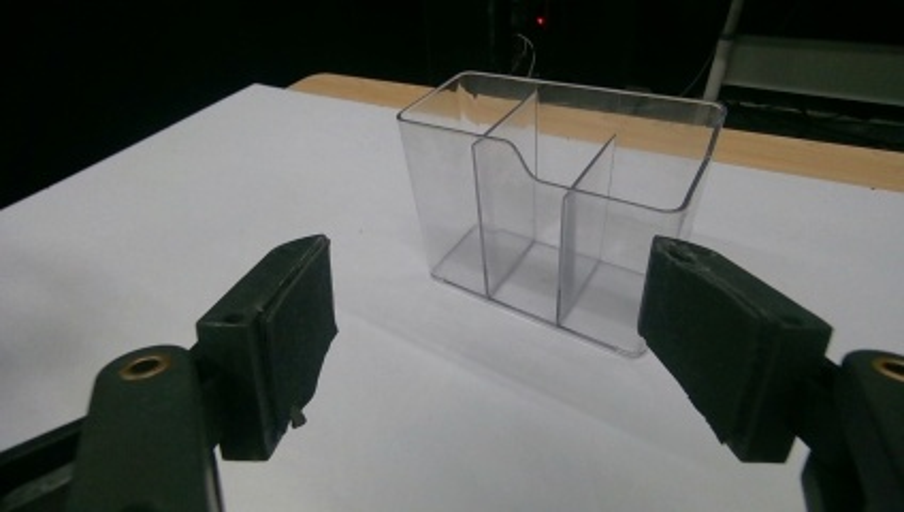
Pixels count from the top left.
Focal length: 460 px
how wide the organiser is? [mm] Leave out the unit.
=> 127
